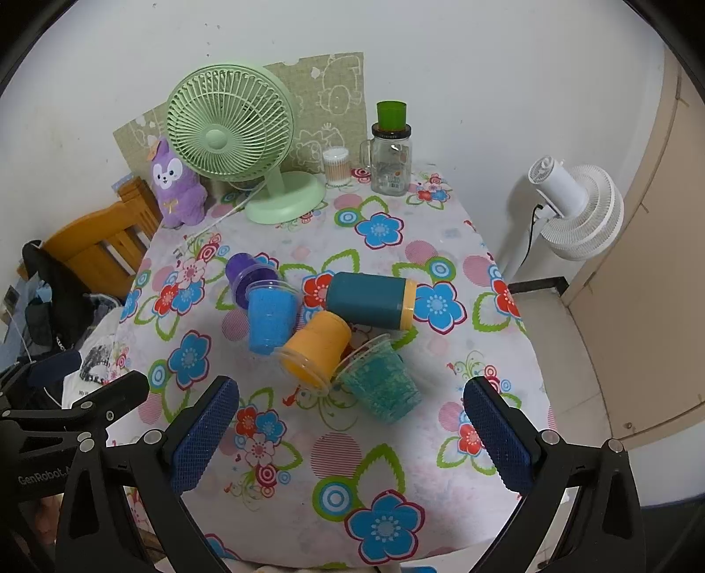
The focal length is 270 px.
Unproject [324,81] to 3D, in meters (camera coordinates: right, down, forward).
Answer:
(-0.052, -0.442, 0.413)

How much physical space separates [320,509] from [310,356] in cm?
17.9

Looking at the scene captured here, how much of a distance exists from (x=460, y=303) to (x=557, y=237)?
1.473 ft

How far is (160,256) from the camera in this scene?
0.492 m

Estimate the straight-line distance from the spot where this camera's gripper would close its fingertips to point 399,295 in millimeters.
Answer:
199

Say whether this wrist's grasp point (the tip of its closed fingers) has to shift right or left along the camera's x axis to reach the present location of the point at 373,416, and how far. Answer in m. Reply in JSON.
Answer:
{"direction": "right", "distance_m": 0.026}

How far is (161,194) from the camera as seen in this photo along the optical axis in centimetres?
46.1

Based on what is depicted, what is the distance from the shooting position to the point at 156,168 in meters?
0.435

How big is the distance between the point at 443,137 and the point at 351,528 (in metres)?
0.748

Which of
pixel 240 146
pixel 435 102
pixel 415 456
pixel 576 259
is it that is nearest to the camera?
pixel 415 456

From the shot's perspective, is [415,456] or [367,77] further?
[367,77]

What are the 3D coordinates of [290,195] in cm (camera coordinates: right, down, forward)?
(-12.1, -21.3, 50.9)

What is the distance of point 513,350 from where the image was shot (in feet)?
1.037

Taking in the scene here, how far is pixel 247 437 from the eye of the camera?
28.7 cm

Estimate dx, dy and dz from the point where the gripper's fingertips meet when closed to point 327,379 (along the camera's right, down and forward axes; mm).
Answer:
(-25, 45, 146)

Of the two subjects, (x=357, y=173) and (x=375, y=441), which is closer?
(x=375, y=441)

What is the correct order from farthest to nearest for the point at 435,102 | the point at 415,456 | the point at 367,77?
the point at 435,102 > the point at 367,77 > the point at 415,456

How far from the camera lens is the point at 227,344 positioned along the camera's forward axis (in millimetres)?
360

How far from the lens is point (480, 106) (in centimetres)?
46.1

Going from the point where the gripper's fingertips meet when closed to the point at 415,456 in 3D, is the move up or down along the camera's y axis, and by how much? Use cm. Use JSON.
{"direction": "down", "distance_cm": 13.7}

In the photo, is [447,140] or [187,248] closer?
[187,248]

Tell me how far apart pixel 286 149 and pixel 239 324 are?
0.275m

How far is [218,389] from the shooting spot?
0.094m

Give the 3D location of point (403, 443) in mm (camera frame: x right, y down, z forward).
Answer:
(60, 160, 271)

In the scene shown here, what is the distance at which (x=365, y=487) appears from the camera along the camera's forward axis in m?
0.247

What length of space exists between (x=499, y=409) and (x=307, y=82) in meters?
0.597

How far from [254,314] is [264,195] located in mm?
312
